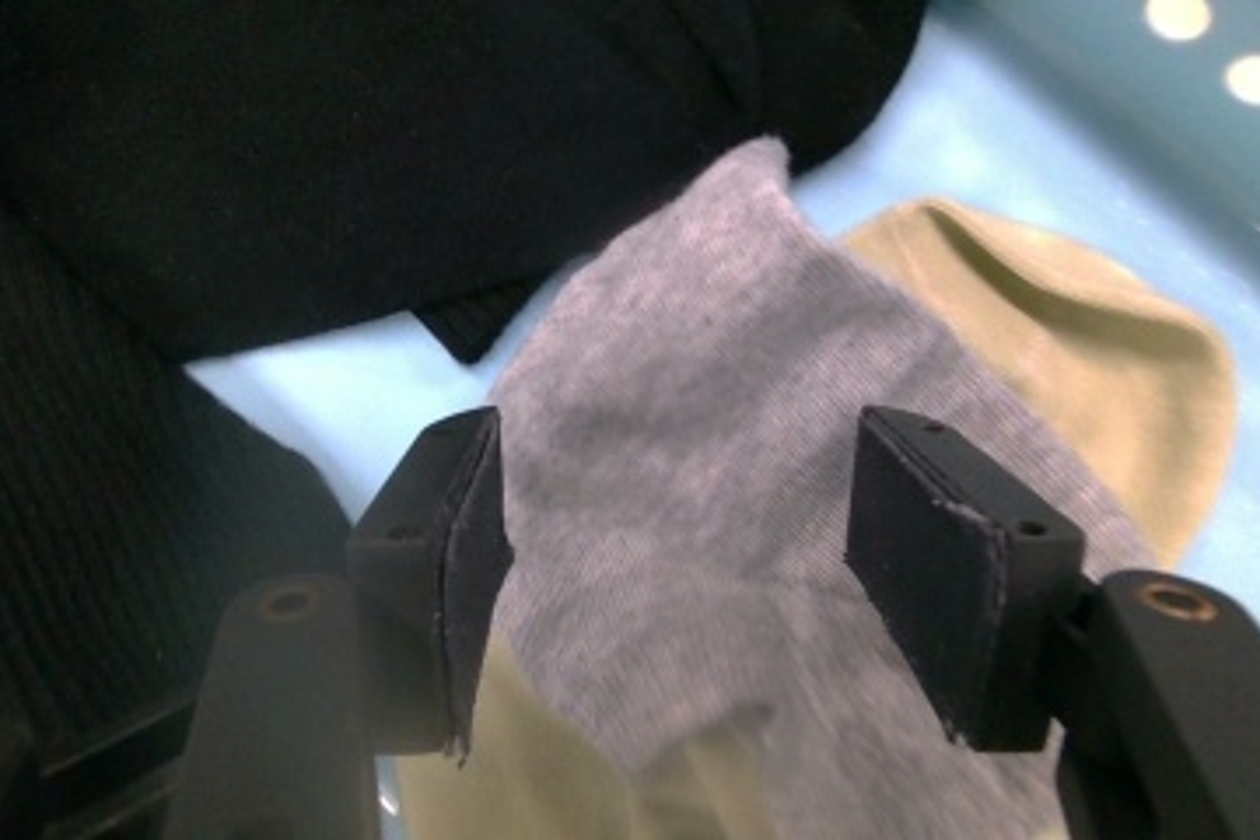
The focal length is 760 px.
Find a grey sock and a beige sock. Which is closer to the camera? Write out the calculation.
Grey sock: at (694, 474), depth ≈ 9.5 cm
Beige sock: at (1097, 351), depth ≈ 11.9 cm
Comparison: 9.5 < 11.9
Closer: grey sock
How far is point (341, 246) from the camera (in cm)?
13.5
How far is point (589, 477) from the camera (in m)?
0.096
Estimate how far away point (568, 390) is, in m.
0.091
